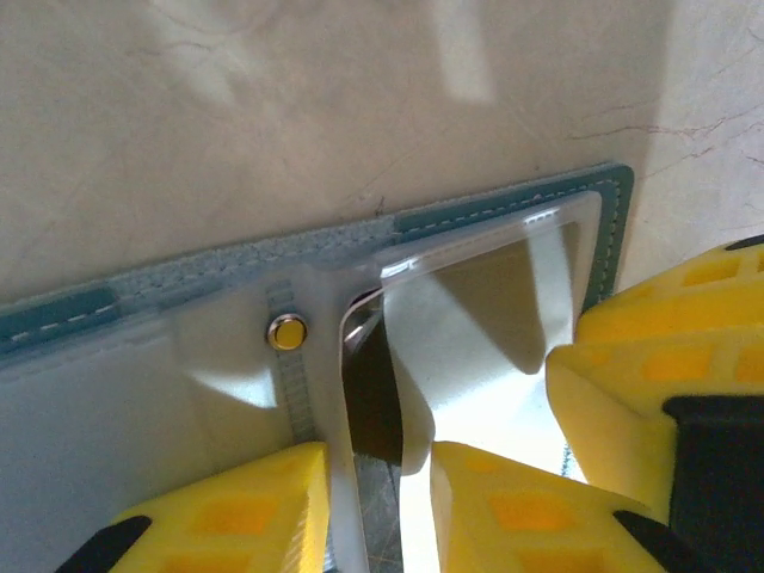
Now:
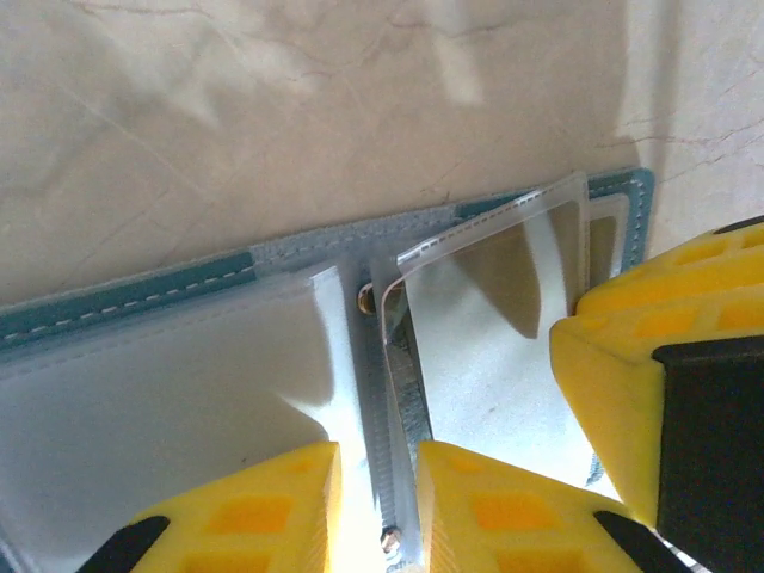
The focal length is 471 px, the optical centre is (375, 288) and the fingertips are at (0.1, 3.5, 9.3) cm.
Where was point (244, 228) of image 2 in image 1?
[105, 252]
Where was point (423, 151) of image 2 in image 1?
[347, 148]
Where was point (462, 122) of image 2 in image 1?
[397, 111]
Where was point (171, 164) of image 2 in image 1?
out of view
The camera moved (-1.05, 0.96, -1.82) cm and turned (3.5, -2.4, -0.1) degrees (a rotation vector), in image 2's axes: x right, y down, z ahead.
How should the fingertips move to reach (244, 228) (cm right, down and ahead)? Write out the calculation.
Same point in image 1: (105, 252)
Lens distortion: small
Corrected for the turn = (105, 252) rotated by (-3.5, 2.4, 0.1) degrees = (131, 281)
Shift in x = 131 - 244 = -113 px
Pixels from centre = 131 - 375 = -244 px
Depth = (focal length * move right - pixels from centre * move ahead) / shift = (471 * (-1.05) - (-244) * (-1.82)) / (-113) = (-494.55 - 444.08) / (-113) = -938.63 / (-113) = 8.3 cm
Right of the camera = (x - centre x) * depth / focal length = (244 - 375) * 8.3 / 471 = -2.3 cm
Down from the camera = (y - centre y) * depth / focal length = (228 - 288) * 8.3 / 471 = -1.1 cm
From the fingertips = (right, down, depth) - fingertips = (-2.3, -1.1, 8.3) - (0.1, 3.5, 9.3) = (-2.4, -4.6, -1.0) cm
Between the fingers? no
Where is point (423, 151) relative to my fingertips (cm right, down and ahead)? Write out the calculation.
Same point in image 1: (347, 148)
Lens distortion: small
Corrected for the turn = (347, 148) rotated by (-3.5, 2.4, 0.1) degrees = (367, 179)
Shift in x = 367 - 423 = -56 px
Pixels from centre = 367 - 375 = -8 px
Depth = (focal length * move right - pixels from centre * move ahead) / shift = (471 * (-1.05) - (-8) * (-1.82)) / (-56) = (-494.55 - 14.56) / (-56) = -509.11 / (-56) = 9.1 cm
Right of the camera = (x - centre x) * depth / focal length = (423 - 375) * 9.1 / 471 = 0.9 cm
Down from the camera = (y - centre y) * depth / focal length = (151 - 288) * 9.1 / 471 = -2.6 cm
From the fingertips = (right, down, depth) - fingertips = (0.9, -2.6, 9.1) - (0.1, 3.5, 9.3) = (0.8, -6.1, -0.2) cm
Between the fingers? no
